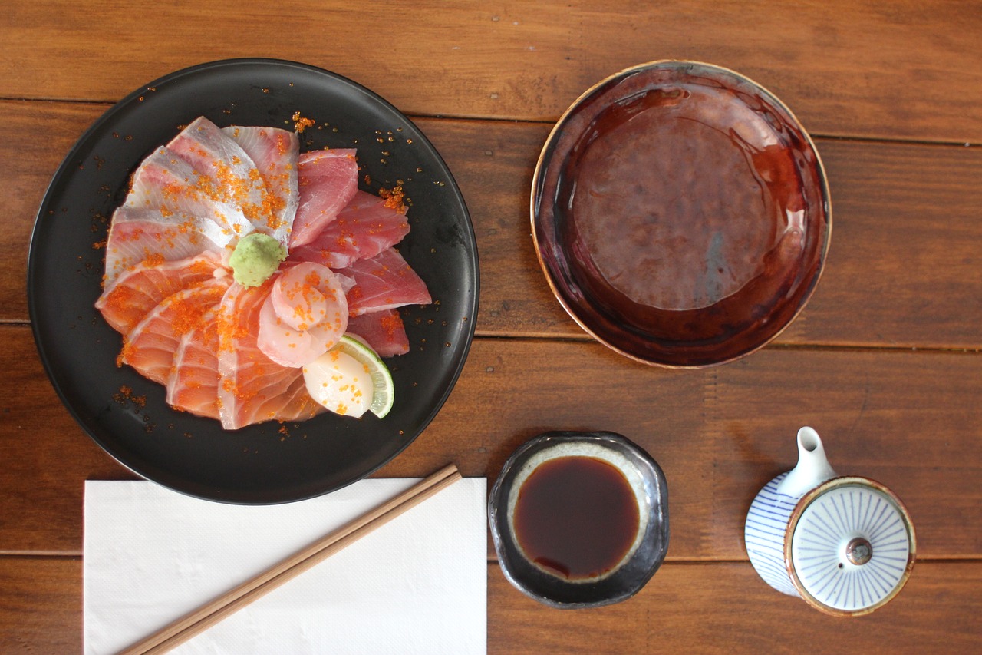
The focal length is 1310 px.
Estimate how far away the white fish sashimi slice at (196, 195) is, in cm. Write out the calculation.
Edge pixels: (133, 177), (253, 228)
Real size ≈ 6.7 cm
Size in the image = √((253 − 133)² + (228 − 177)²) = 130 px
Depth = focal length × real size / size in the image = 1310 × 6.7 / 130 = 67.5 cm
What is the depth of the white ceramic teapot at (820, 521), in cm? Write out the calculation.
Edge pixels: (765, 485), (899, 591)
Real size ≈ 9.0 cm
Size in the image = √((899 − 765)² + (591 − 485)²) = 171 px
Depth = focal length × real size / size in the image = 1310 × 9.0 / 171 = 68.9 cm
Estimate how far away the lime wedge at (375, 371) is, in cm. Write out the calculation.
Edge pixels: (346, 332), (389, 411)
Real size ≈ 4.7 cm
Size in the image = √((389 − 346)² + (411 − 332)²) = 90 px
Depth = focal length × real size / size in the image = 1310 × 4.7 / 90 = 68.4 cm
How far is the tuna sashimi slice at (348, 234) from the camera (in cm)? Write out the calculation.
Edge pixels: (296, 262), (373, 194)
Real size ≈ 5.4 cm
Size in the image = √((373 − 296)² + (262 − 194)²) = 103 px
Depth = focal length × real size / size in the image = 1310 × 5.4 / 103 = 68.7 cm
